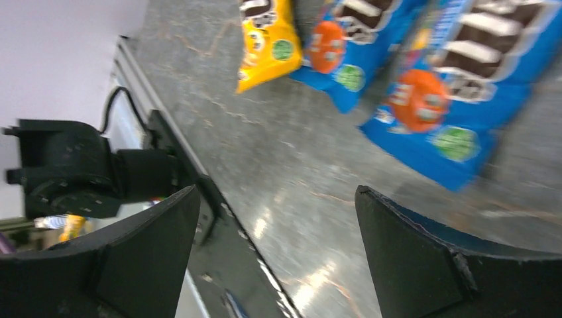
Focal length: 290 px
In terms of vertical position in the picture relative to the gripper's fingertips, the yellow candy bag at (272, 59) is further up.
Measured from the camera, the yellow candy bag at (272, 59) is 8.0 inches away.
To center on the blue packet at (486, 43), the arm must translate right.
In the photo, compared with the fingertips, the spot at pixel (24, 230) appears lower.
